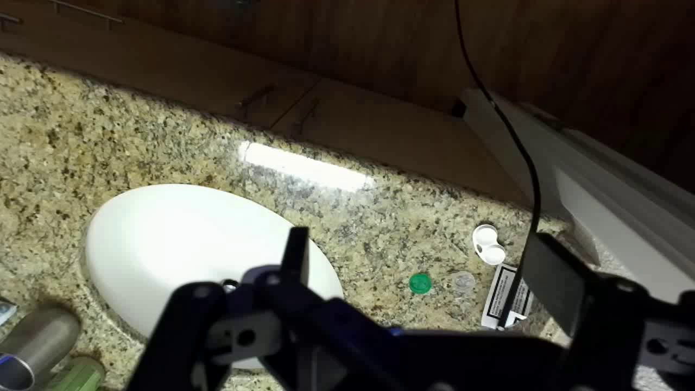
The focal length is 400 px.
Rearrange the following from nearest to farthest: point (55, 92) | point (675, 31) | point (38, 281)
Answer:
point (55, 92) < point (38, 281) < point (675, 31)

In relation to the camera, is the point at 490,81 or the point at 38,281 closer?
the point at 38,281

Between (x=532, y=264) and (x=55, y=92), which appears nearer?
(x=532, y=264)

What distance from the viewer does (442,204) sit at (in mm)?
532

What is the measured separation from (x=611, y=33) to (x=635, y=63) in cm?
12.4

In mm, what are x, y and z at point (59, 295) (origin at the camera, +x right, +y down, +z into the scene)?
(-470, 160, 651)

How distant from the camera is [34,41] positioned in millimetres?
570

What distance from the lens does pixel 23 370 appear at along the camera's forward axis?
23.52 inches

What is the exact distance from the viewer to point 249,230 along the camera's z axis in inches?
22.49

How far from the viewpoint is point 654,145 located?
1307mm

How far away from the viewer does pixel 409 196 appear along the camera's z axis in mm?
531

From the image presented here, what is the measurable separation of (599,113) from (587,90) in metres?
0.09

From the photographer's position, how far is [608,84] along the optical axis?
124.6 cm

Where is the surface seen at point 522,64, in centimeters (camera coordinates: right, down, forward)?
(54.5, -41.4, 124.3)

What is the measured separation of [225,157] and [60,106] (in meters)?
0.22

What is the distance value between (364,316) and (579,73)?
4.647ft

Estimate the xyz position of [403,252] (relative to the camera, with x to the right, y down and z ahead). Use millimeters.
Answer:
(80, 78, 567)

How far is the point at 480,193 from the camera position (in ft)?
1.75

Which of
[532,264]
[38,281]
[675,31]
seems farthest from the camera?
[675,31]

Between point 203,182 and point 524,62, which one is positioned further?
point 524,62

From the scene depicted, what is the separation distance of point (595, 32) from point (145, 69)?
123.7 centimetres

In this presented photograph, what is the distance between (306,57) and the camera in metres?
1.28

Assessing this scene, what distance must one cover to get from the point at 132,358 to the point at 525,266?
745 mm
